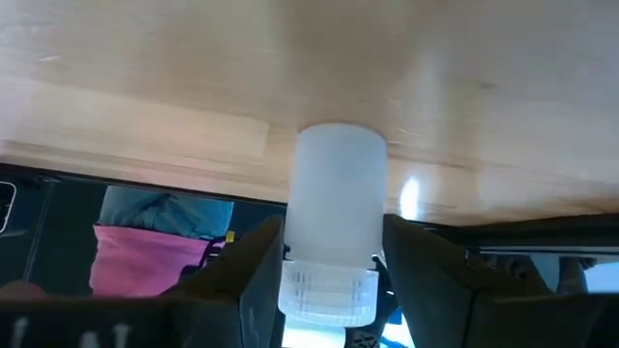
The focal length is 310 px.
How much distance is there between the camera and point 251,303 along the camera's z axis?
65 millimetres

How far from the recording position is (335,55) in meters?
0.066

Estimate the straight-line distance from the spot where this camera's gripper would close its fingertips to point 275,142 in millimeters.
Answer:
44

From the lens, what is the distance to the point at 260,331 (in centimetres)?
7.4

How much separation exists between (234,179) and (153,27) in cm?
15.7

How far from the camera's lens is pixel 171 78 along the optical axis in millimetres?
85

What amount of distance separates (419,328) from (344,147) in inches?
2.26

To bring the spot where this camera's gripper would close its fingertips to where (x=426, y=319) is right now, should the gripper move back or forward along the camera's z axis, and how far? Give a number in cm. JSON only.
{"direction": "back", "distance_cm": 2.9}

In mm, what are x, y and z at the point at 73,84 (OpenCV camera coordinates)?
(-73, -27, 96)

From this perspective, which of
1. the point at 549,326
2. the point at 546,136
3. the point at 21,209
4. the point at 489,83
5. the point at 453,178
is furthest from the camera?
the point at 21,209

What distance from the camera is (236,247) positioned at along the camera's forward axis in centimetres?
7.6

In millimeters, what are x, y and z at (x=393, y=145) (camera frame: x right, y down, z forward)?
(32, -10, 117)

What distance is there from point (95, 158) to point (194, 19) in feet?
0.605

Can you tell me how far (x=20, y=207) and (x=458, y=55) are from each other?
1.182 ft

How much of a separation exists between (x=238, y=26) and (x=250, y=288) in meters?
0.052

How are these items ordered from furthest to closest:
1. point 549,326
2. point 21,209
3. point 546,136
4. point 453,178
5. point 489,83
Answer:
point 21,209 > point 453,178 > point 546,136 > point 489,83 > point 549,326

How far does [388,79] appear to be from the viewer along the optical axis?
0.238 feet

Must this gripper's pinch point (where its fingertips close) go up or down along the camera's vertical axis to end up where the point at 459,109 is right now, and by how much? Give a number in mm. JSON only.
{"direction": "up", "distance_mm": 35}

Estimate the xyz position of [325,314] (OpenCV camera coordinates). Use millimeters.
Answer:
(5, 44, 97)

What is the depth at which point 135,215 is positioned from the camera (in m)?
0.912

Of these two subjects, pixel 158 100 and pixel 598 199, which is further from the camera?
pixel 598 199

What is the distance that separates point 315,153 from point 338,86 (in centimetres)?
3.3

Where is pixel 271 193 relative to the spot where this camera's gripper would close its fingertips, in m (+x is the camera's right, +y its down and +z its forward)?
(-0.041, -0.001, 0.148)

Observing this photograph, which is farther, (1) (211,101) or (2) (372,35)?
(1) (211,101)

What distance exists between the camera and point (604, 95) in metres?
0.068

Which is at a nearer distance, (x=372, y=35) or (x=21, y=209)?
(x=372, y=35)

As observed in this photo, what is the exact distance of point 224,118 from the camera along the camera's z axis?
10.8 centimetres
